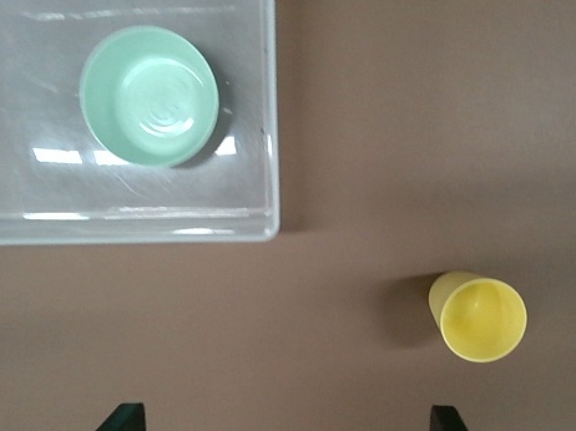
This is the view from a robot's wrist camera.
Question: Does the yellow cup appear somewhere other than right of the photo's centre?
Answer: No

Question: Does hugging the right side of the frame give more or less clearance from the mint-green bowl at [148, 97] than hugging the left side?
Answer: More

